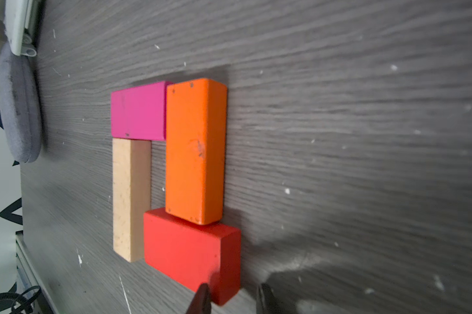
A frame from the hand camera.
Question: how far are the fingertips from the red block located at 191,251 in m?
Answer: 0.028

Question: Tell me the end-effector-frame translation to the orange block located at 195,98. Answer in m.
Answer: left by 0.019, up by 0.071, forward by 0.036

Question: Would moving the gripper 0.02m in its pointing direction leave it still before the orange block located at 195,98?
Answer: Yes.

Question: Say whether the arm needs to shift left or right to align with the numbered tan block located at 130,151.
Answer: left

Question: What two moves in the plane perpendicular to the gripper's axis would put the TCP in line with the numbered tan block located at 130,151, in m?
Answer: left by 0.067, up by 0.037

